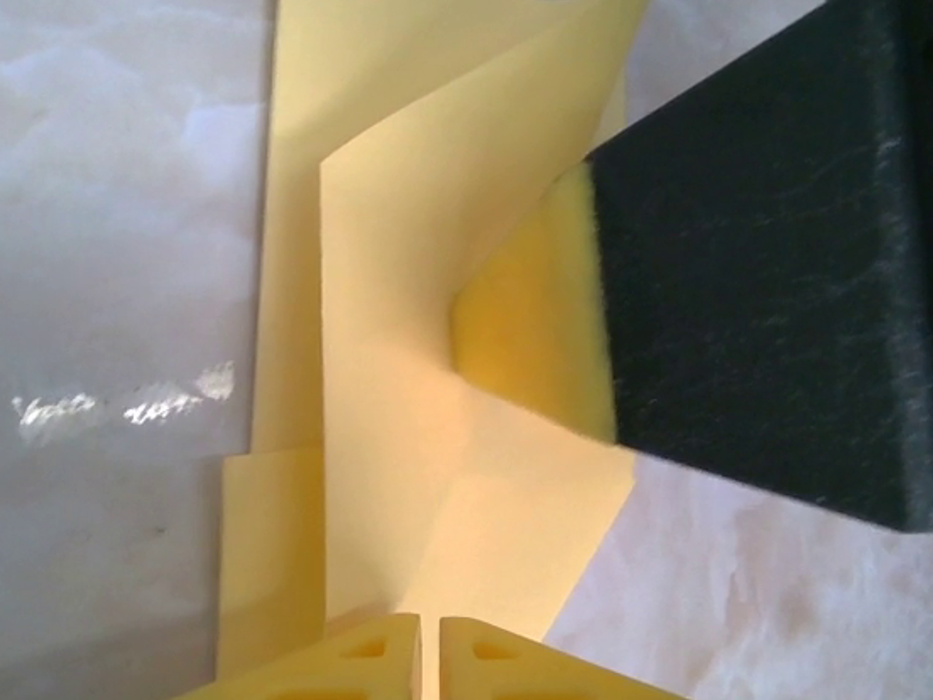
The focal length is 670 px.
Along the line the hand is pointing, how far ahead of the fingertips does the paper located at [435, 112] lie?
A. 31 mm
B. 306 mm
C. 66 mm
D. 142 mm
C
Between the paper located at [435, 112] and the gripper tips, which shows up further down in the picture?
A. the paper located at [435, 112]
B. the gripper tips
B
